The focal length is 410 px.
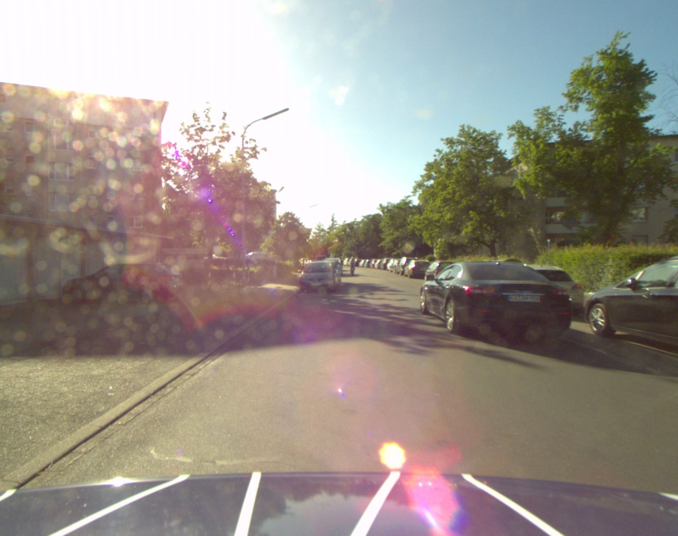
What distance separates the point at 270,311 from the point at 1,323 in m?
7.49

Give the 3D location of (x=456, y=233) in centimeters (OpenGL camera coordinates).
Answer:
(1201, 375, -4818)

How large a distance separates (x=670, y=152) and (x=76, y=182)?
50.5 m

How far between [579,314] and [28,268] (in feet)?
47.6

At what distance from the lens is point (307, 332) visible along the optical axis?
9499 mm

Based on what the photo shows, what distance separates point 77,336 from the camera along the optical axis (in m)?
7.68

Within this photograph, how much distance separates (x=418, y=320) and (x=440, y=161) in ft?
140

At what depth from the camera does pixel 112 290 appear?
40.8 ft

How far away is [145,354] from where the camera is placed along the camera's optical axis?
22.1ft

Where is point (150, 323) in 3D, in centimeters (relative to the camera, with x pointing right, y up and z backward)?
(-477, -141, -954)

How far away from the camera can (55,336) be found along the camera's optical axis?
7.62 metres

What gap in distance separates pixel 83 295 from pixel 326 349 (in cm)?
964

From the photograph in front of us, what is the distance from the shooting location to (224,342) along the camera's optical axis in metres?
8.14

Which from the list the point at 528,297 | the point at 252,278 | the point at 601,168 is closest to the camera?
the point at 528,297

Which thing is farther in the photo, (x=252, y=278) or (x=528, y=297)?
(x=252, y=278)

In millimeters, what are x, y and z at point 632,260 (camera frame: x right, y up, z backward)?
(9847, 247, -16706)

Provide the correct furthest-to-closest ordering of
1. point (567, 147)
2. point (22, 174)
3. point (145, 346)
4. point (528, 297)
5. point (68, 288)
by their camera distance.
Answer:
point (567, 147)
point (22, 174)
point (68, 288)
point (145, 346)
point (528, 297)

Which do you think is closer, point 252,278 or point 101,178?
point 252,278

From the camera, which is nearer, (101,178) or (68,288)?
(68,288)

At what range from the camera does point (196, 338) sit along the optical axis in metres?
8.34

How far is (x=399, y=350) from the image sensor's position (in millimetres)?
7820

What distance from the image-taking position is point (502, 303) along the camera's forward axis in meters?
6.92

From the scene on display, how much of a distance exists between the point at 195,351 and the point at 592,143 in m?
39.7
